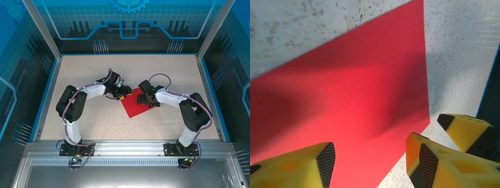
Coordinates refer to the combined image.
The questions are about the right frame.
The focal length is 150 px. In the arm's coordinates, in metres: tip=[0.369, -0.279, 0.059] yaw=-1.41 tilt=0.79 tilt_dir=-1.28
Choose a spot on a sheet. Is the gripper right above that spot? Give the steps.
Sheet: pixel (351, 90)
Spot straight below the gripper: (335, 119)
Error right in the picture: about 0.017 m
Error up in the picture: about 0.021 m
Picture right, in the arm's axes = (cos(yaw), sin(yaw)) = (cos(-1.41), sin(-1.41)) = (0.160, -0.987)
Picture up, in the arm's axes = (-sin(yaw), cos(yaw)) = (0.987, 0.160)
Move = error right * picture right + error up * picture up = 0.017 * (0.160, -0.987) + 0.021 * (0.987, 0.160) = (0.023, -0.013) m
Target = tip + move = (0.369, -0.279) + (0.023, -0.013) = (0.392, -0.292) m
Length of the move = sqrt(0.023^2 + (-0.013)^2) = 0.026 m
Lined up (within 0.02 m)? 0.026 >= 0.02, so no
